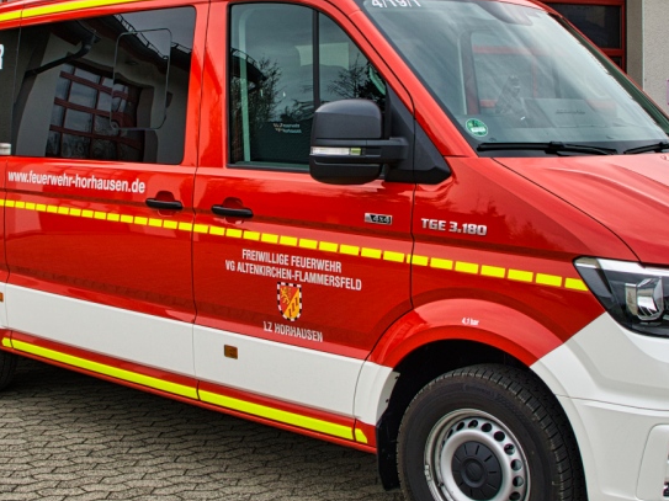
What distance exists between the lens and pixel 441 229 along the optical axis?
141 inches

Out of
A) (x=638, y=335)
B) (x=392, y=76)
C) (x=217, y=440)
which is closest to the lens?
(x=638, y=335)

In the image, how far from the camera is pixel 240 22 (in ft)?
14.2

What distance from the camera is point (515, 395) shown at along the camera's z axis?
3.41m

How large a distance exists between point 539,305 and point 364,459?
1.89 metres

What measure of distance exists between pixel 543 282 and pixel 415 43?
112cm

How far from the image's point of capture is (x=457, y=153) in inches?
141

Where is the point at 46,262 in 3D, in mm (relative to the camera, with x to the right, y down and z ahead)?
(-1535, 63, 5312)

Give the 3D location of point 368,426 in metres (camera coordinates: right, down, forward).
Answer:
(0.13, 0.66, 3.88)

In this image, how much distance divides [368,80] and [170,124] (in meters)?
1.16

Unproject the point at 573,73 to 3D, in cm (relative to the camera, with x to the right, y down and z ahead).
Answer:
(102, -76, 427)

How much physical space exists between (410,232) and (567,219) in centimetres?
62

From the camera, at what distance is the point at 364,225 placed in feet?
12.5

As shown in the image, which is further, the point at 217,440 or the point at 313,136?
the point at 217,440

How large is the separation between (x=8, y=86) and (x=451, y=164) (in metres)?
3.11

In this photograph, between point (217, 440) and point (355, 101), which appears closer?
point (355, 101)

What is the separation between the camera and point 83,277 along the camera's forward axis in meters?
5.06

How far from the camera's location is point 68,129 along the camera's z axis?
16.9 feet

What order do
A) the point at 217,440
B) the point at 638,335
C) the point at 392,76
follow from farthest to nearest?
1. the point at 217,440
2. the point at 392,76
3. the point at 638,335

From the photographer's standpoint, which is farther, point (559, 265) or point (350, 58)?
point (350, 58)

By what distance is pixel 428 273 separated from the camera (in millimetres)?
3638

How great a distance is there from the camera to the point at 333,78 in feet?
13.0

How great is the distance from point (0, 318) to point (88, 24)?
1.79 meters
